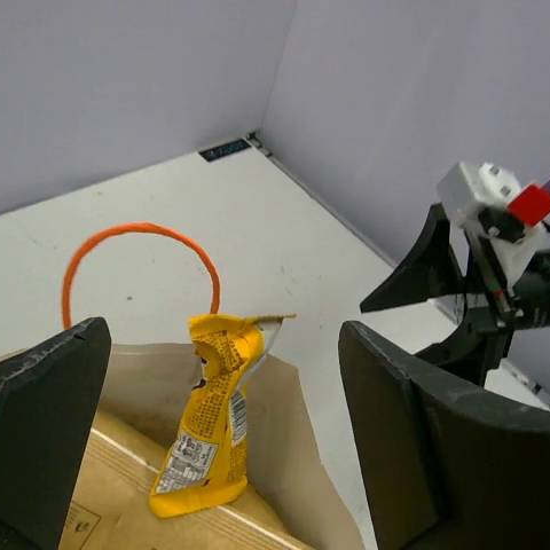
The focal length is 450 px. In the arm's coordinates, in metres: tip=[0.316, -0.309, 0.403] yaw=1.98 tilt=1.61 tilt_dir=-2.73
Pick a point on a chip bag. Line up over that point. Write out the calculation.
Chip bag: at (206, 425)
Spot straight below the gripper: (175, 464)
Gap right in the picture ~ 0.013 m
Gap up in the picture ~ 0.013 m
Picture right, in the arm's axes = (cos(yaw), sin(yaw)) = (cos(1.98), sin(1.98)) = (-0.398, 0.917)
Picture up, in the arm's axes = (-sin(yaw), cos(yaw)) = (-0.917, -0.398)
Move = gap right * picture right + gap up * picture up = 0.013 * (-0.398, 0.917) + 0.013 * (-0.917, -0.398) = (-0.017, 0.007) m
Goal = tip + move = (0.316, -0.309) + (-0.017, 0.007) = (0.299, -0.302) m
Length of the move = sqrt((-0.017)**2 + 0.007**2) = 0.018 m
Lined up already (within 0.02 m)? 0.018 < 0.02, so yes
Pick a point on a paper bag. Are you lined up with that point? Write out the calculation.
Paper bag: at (298, 440)
Spot straight below the gripper: (175, 464)
Gap right in the picture ~ 0.075 m
Gap up in the picture ~ 0.022 m
Picture right, in the arm's axes = (cos(yaw), sin(yaw)) = (cos(1.98), sin(1.98)) = (-0.398, 0.917)
Picture up, in the arm's axes = (-sin(yaw), cos(yaw)) = (-0.917, -0.398)
Move = gap right * picture right + gap up * picture up = 0.075 * (-0.398, 0.917) + 0.022 * (-0.917, -0.398) = (-0.050, 0.060) m
Goal = tip + move = (0.316, -0.309) + (-0.050, 0.060) = (0.266, -0.249) m
Length of the move = sqrt((-0.050)**2 + 0.060**2) = 0.078 m
Lined up (within 0.02 m)? 0.078 >= 0.02, so no
